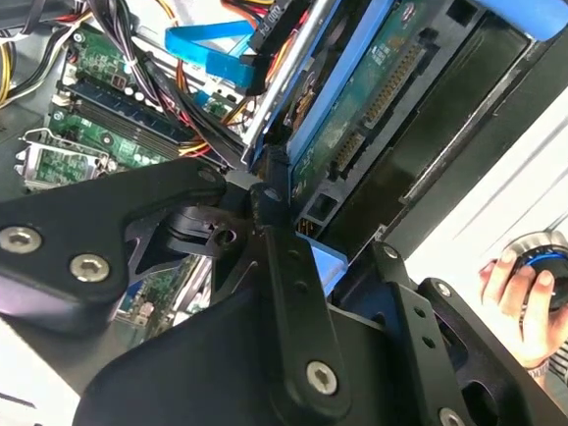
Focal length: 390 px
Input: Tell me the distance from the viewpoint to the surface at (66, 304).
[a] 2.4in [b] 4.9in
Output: a
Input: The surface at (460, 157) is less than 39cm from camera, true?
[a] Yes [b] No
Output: a
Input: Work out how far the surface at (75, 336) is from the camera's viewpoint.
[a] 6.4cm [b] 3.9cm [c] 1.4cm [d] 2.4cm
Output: a
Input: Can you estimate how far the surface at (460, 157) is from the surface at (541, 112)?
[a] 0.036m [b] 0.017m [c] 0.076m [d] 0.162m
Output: a
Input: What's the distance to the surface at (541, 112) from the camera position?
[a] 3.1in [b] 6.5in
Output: b
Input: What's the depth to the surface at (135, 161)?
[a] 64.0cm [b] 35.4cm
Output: b
